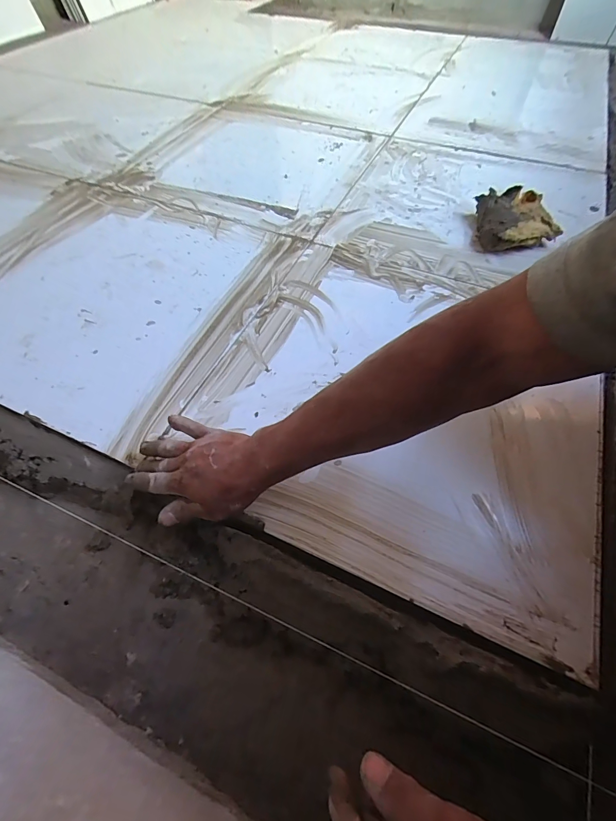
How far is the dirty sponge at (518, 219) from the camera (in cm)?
65.6
